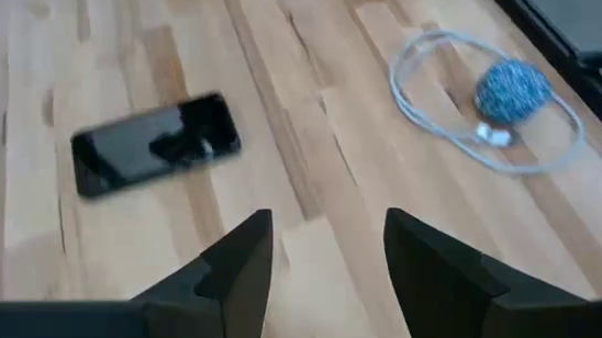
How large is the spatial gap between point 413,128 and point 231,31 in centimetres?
24.5

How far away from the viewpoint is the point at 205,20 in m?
0.436

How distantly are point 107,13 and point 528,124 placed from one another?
1.677 ft

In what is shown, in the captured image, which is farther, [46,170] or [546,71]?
[546,71]

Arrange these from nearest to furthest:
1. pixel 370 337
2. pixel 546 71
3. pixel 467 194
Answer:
pixel 370 337, pixel 467 194, pixel 546 71

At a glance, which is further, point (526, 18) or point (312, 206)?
point (526, 18)

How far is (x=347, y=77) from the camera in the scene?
0.398 m

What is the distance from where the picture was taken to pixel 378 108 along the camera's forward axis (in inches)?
14.91

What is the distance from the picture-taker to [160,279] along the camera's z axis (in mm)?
293

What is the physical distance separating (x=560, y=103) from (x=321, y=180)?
28.2 cm

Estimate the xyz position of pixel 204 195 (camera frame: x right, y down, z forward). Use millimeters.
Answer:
(-89, 25, 329)

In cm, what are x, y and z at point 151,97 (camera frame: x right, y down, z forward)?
(-16.2, -7.8, 37.9)

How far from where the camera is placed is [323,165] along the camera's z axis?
0.346 metres

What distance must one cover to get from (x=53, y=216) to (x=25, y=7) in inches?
12.02

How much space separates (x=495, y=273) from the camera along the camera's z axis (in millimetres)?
67

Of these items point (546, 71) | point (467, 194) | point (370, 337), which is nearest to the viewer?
point (370, 337)

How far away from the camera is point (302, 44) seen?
0.419 m

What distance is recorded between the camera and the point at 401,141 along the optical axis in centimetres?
36.0

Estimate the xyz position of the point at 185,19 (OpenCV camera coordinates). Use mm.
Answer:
(-144, -186, 435)

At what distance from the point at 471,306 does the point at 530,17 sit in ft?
1.629

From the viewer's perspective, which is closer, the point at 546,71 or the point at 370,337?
the point at 370,337

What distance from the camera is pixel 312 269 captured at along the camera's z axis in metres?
0.300

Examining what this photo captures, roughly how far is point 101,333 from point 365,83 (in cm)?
38.8
